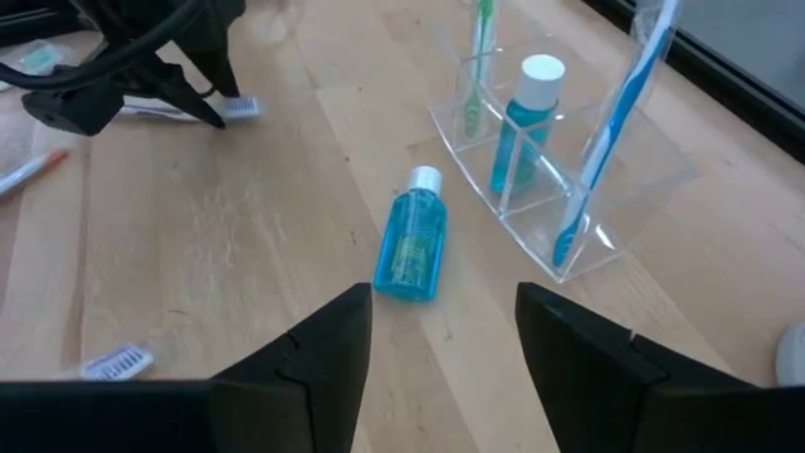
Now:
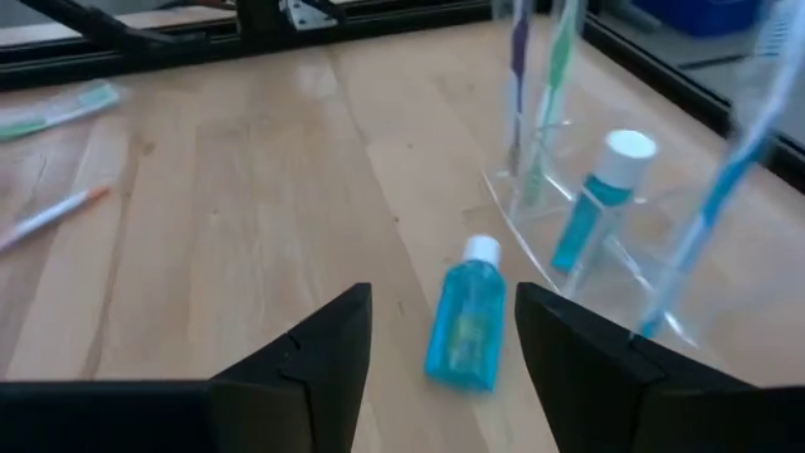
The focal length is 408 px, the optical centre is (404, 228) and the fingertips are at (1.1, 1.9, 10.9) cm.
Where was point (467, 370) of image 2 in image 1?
[410, 283]
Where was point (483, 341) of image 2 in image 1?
[424, 258]
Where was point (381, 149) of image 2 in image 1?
[332, 91]
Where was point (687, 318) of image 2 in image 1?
[601, 219]
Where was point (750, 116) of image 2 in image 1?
[647, 31]
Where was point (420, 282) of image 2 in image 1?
[370, 212]
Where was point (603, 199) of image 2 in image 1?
[521, 122]
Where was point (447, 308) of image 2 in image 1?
[392, 232]
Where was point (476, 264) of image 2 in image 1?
[418, 193]
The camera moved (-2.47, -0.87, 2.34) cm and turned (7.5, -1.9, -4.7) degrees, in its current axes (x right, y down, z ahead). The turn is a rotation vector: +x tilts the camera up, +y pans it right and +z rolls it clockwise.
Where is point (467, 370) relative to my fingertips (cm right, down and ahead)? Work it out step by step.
In image 1: (410, 283)
Lens distortion: small
Without the rotation = (410, 283) rotated by (-7.5, 1.9, 4.7) degrees = (417, 340)
Disparity in x = 417 - 467 = -50 px
Pixels from centre = 417 - 404 = 13 px
Depth = (focal length × move right - pixels from centre × move ahead) / disparity = (408 × (-2.47) - 13 × 2.34) / (-50) = (-1007.76 - 30.42) / (-50) = -1038.18 / (-50) = 20.8 cm
Right of the camera = (x - centre x) × depth / focal length = (467 - 404) × 20.8 / 408 = 3.2 cm
Down from the camera = (y - centre y) × depth / focal length = (370 - 228) × 20.8 / 408 = 7.2 cm
From the fingertips = (right, down, depth) - fingertips = (3.2, 7.2, 20.8) - (1.1, 1.9, 10.9) = (2.1, 5.3, 9.9) cm
Would the fingertips close on that exact spot? no
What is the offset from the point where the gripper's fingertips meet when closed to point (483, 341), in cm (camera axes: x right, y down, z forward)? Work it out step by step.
In image 1: (424, 258)
Lens distortion: small
Without the rotation = (424, 258) rotated by (-7.5, 1.9, 4.7) degrees = (433, 315)
Disparity in x = 433 - 483 = -50 px
Pixels from centre = 433 - 404 = 29 px
Depth = (focal length × move right - pixels from centre × move ahead) / disparity = (408 × (-2.47) - 29 × 2.34) / (-50) = (-1007.76 - 67.86) / (-50) = -1075.62 / (-50) = 21.5 cm
Right of the camera = (x - centre x) × depth / focal length = (483 - 404) × 21.5 / 408 = 4.2 cm
Down from the camera = (y - centre y) × depth / focal length = (341 - 228) × 21.5 / 408 = 6.0 cm
From the fingertips = (right, down, depth) - fingertips = (4.2, 6.0, 21.5) - (1.1, 1.9, 10.9) = (3.1, 4.1, 10.6) cm
Would the fingertips close on that exact spot? no
